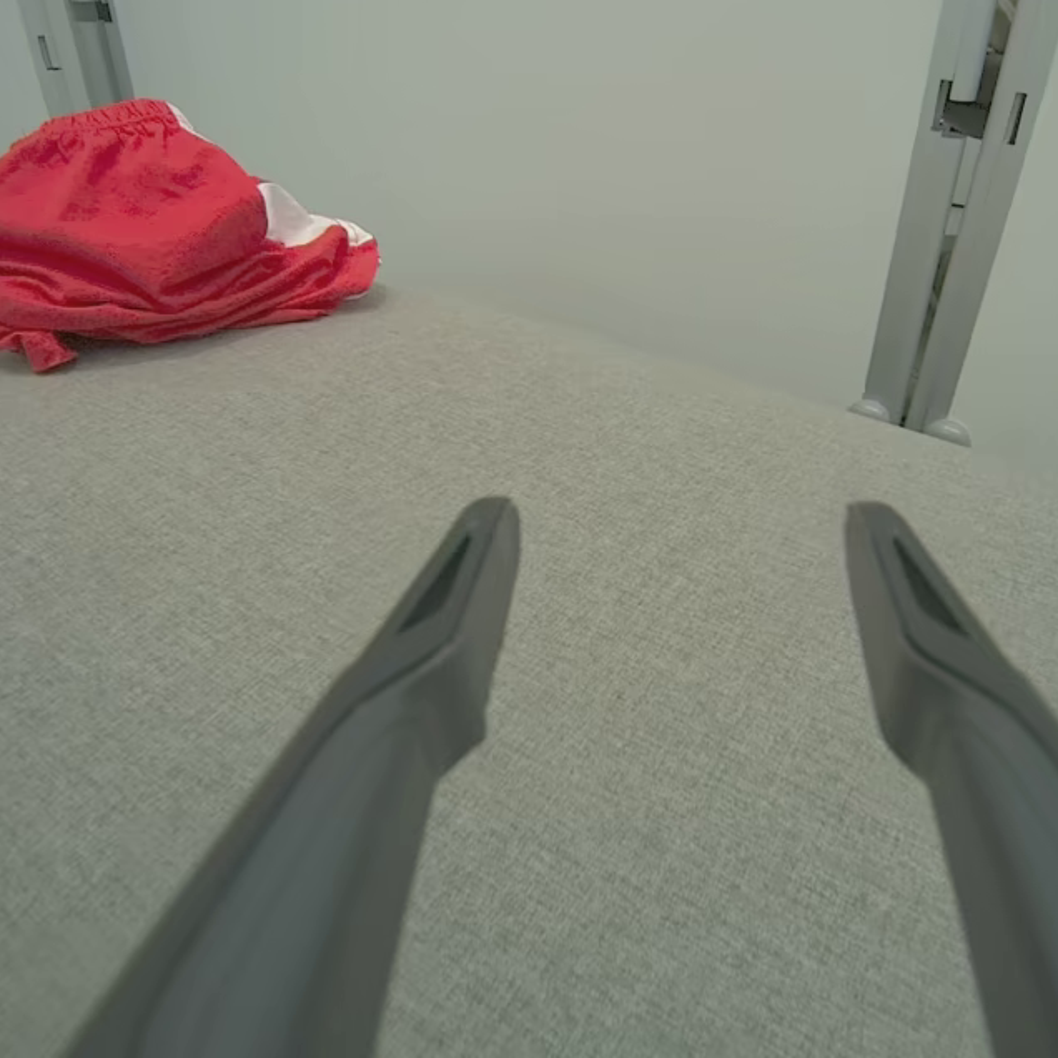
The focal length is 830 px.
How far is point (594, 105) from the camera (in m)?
0.729
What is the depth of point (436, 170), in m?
0.839
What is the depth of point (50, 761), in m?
0.227
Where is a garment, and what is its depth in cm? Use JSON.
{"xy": [115, 237], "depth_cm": 40.2}
